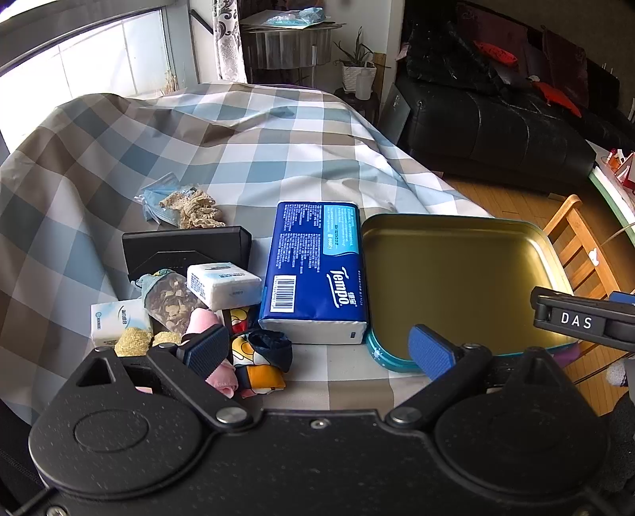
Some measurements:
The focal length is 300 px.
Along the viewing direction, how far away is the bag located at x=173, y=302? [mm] Roughly 280 millimeters.
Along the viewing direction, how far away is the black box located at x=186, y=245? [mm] Roughly 315 millimeters.
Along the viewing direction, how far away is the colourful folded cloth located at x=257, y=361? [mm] Roughly 240 millimeters.
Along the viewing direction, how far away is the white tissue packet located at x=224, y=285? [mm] Roughly 244 millimeters.
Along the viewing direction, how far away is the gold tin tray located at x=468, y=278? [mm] Roughly 345 millimeters.
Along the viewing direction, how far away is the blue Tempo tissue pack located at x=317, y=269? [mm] Roughly 278 millimeters.
